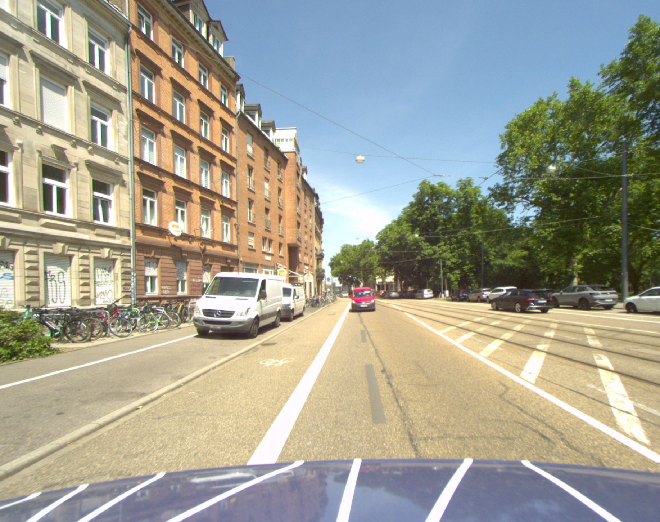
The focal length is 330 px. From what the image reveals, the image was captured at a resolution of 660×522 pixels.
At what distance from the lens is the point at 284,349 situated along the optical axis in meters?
10.0

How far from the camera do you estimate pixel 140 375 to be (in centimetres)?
699

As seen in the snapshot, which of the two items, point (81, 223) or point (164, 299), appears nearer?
point (81, 223)

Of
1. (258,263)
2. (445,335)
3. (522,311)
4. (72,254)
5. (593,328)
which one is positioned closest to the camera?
(445,335)

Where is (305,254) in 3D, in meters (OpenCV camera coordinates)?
(-2.84, -0.69, 42.67)

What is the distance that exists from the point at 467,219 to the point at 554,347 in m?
47.9

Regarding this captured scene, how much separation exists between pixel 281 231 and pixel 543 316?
24.9 meters

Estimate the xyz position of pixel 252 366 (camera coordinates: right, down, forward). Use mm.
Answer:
(-1828, 2575, 7898)

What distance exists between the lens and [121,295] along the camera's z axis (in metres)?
16.6

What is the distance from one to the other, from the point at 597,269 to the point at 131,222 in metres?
69.5

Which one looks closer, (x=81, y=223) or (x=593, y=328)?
(x=593, y=328)

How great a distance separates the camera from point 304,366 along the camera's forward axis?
7495mm

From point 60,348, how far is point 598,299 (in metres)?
25.7

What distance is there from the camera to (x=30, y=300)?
13282mm

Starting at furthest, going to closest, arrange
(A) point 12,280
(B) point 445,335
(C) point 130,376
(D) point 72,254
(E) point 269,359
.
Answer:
(D) point 72,254, (A) point 12,280, (B) point 445,335, (E) point 269,359, (C) point 130,376

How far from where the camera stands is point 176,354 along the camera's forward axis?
29.6 ft

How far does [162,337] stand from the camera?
39.8ft

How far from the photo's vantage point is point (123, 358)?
8.54 meters

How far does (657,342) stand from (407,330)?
789 cm

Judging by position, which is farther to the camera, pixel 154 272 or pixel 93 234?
pixel 154 272

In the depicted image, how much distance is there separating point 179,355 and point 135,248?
10769 millimetres

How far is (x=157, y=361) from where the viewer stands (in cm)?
818

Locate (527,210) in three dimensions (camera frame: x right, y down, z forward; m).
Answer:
(23.59, -5.89, 37.71)
